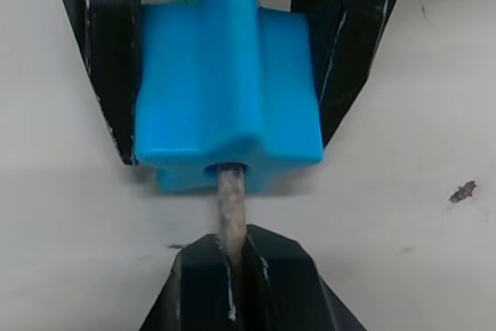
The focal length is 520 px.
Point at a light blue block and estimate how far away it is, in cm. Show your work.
Position in the image: (226, 93)
Opposite edges: (142, 82), (313, 82)
Size in pixels = 313 − 142 = 171 px
Physical size ≈ 2.9 cm
Depth = focal length × physical size ÷ size in pixels = 520 × 2.9 ÷ 171 = 8.8 cm
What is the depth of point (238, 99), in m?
0.081
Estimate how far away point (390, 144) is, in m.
0.112
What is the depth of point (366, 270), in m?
0.103
